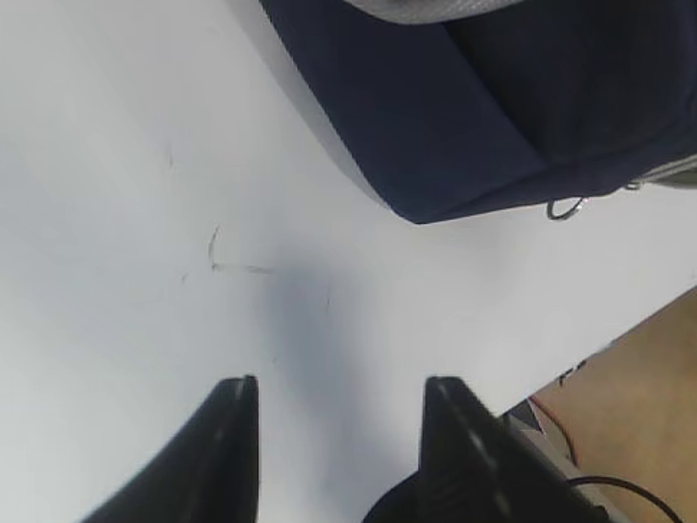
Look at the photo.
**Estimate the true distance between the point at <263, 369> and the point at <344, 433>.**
Somewhere around 0.055 m.

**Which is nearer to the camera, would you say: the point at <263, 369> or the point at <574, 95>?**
The nearer one is the point at <574, 95>.

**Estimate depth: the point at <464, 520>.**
Roughly 0.093 m from the viewpoint.

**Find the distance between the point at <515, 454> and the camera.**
The depth is 0.092 m.

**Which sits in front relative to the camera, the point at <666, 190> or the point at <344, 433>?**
The point at <344, 433> is in front.

